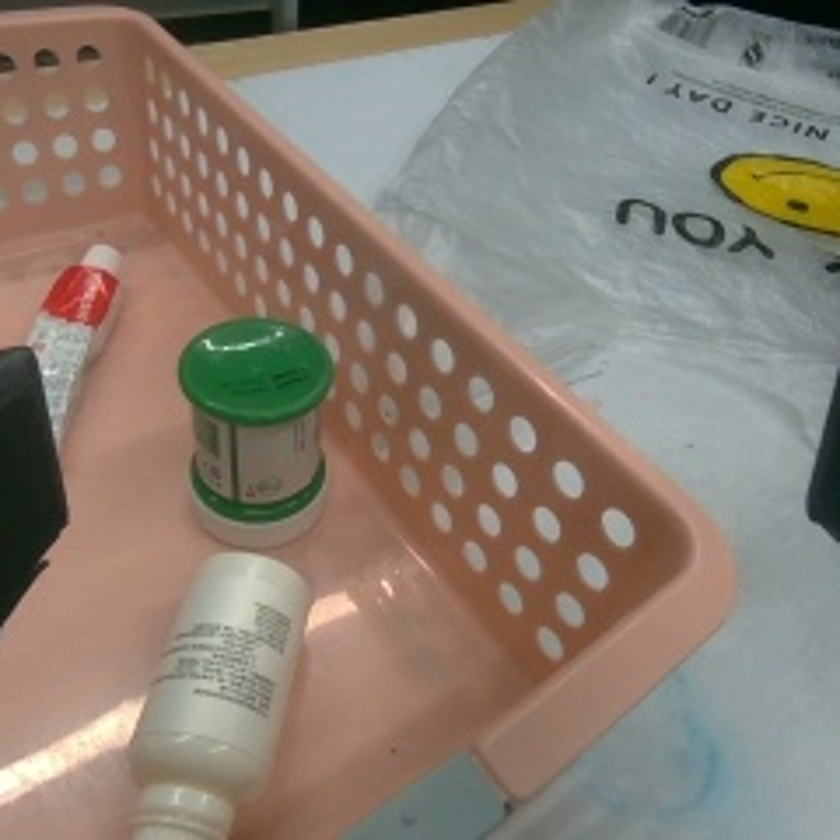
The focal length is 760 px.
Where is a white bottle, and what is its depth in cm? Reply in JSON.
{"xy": [204, 736], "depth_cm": 15.5}
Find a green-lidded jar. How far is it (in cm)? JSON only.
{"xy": [257, 362], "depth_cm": 19.9}
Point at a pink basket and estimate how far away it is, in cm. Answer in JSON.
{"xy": [516, 565], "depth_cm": 19.0}
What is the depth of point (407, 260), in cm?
19.1
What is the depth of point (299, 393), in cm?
19.2
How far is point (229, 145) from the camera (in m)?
0.246
